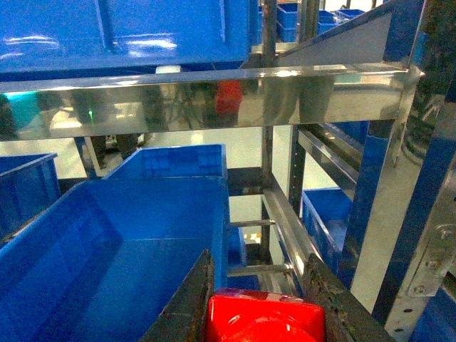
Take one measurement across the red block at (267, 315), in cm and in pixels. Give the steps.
Physical size ~ 2.9 cm
Edge pixels: (208, 315), (324, 315)
Size in pixels = 324 - 208 = 116 px
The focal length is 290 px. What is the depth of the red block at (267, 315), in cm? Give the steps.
Distance = focal length * physical size / size in pixels = 290 * 2.9 / 116 = 7.2 cm
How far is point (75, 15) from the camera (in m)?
0.231
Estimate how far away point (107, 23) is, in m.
0.233
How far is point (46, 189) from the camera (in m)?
1.001
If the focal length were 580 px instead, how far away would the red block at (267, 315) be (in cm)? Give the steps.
Distance = focal length * physical size / size in pixels = 580 * 2.9 / 116 = 14.5 cm
